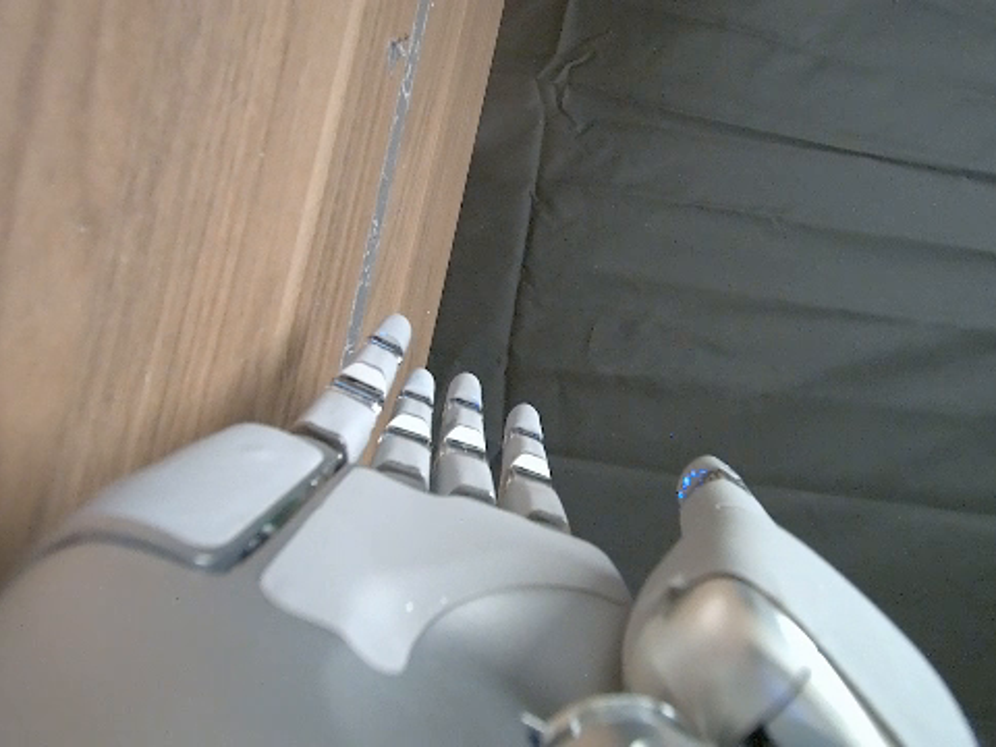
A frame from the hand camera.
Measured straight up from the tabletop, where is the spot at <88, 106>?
approximately 0mm
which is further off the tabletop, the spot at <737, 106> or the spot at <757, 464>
the spot at <757, 464>
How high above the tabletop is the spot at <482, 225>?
approximately 30mm
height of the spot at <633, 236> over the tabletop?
approximately 204mm
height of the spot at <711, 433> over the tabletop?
approximately 339mm
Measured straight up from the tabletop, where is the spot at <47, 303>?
approximately 0mm
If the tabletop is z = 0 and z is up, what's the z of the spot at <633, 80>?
approximately 167mm
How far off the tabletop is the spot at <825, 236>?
approximately 421mm
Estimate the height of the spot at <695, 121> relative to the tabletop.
approximately 247mm
